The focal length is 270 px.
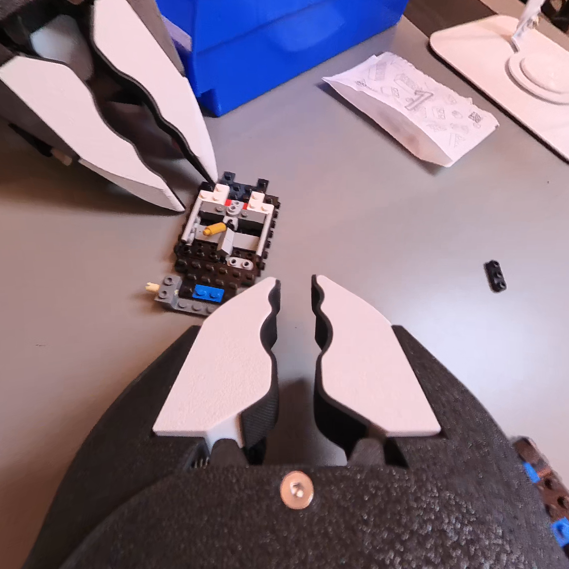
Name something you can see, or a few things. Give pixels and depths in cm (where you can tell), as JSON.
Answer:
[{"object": "blue bin", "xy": [270, 40], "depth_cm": 21.3}, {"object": "white stand", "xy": [536, 86], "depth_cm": 27.8}, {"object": "printed paper bag", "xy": [412, 108]}, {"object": "small black brick", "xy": [495, 275], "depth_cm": 18.2}]

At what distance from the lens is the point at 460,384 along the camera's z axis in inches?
2.77

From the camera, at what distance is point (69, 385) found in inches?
5.53

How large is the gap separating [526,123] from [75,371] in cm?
40.5

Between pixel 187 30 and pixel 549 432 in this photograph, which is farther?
pixel 187 30

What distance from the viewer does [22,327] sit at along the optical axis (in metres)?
0.15

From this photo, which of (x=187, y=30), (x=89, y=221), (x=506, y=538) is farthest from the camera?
(x=187, y=30)

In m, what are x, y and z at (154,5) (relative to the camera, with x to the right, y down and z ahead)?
(-0.064, -0.140, 0.149)

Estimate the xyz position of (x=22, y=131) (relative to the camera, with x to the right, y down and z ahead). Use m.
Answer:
(-0.136, -0.079, 0.155)

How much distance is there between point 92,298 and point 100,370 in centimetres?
4.2

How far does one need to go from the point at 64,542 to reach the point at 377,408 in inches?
2.54

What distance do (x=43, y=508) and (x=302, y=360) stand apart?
13.0 centimetres

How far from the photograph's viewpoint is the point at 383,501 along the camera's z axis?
0.04m

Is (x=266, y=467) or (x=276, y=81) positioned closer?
(x=266, y=467)

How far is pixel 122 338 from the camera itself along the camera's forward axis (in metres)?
0.15

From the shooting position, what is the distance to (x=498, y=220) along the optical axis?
0.21 metres

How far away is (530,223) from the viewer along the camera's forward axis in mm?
210

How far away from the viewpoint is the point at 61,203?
0.613ft
